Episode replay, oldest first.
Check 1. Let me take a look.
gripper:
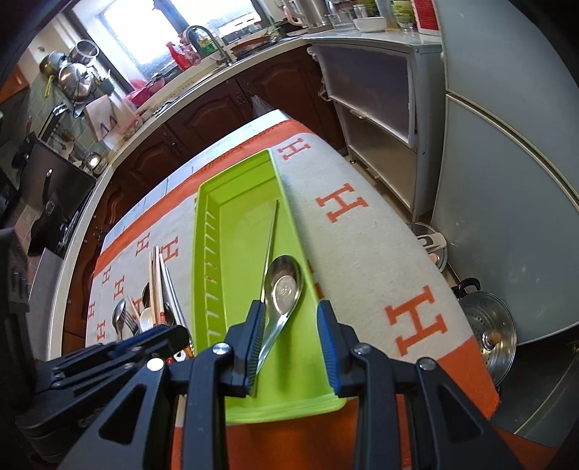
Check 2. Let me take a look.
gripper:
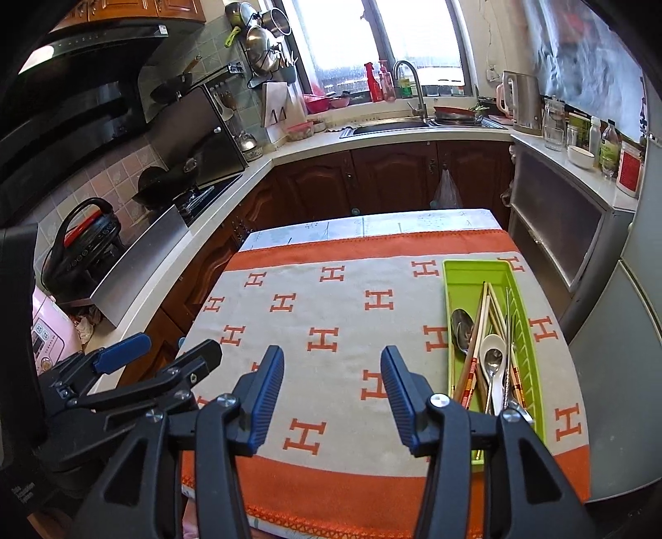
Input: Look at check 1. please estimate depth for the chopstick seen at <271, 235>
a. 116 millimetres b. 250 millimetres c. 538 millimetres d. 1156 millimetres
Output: b
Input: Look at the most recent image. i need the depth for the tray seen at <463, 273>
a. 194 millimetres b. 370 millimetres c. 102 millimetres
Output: b
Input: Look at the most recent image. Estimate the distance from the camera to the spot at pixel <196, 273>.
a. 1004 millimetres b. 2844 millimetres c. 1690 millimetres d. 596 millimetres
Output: d
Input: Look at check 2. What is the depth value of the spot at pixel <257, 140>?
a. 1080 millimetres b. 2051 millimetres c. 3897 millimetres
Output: a
